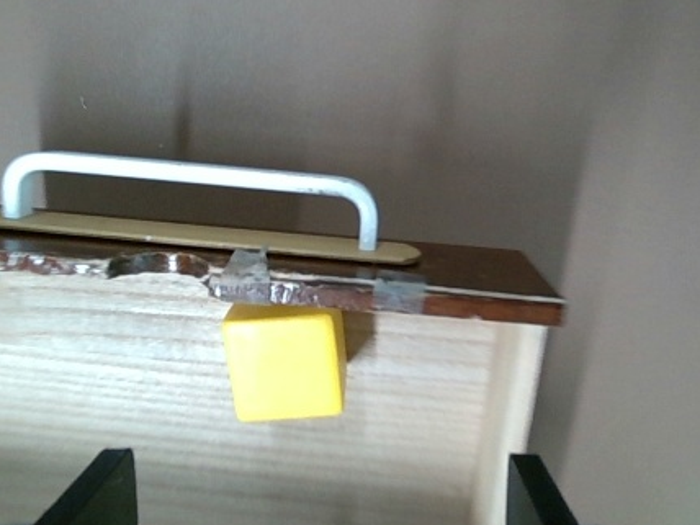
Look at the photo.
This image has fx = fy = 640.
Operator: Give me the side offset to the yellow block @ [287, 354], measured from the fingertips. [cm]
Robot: Left by 2.3 centimetres
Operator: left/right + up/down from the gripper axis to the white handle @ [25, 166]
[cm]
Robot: Left by 13.7 centimetres and up by 7.8 centimetres
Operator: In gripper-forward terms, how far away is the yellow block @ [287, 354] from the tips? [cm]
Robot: About 10.6 centimetres
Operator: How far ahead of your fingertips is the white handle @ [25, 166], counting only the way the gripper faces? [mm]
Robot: About 120 millimetres
